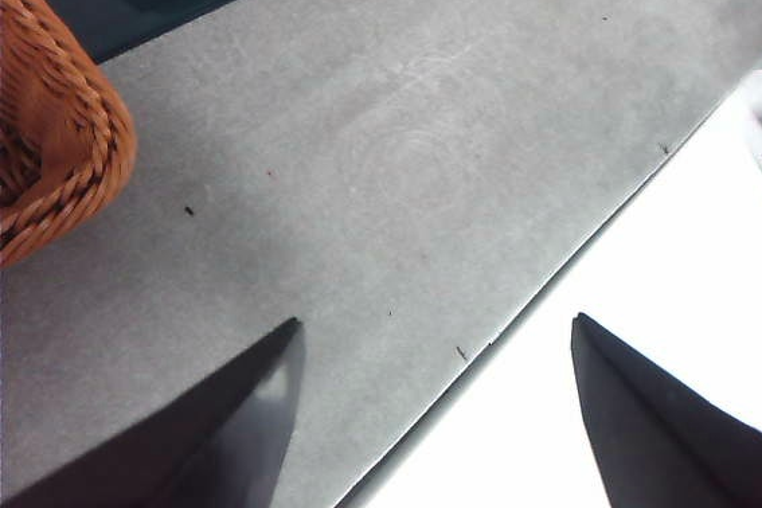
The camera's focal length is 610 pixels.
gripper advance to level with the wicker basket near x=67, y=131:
13.4 cm
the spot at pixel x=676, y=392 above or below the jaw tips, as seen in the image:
Below
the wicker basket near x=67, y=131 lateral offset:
Left by 15.1 cm
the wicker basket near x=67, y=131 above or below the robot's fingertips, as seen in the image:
Above
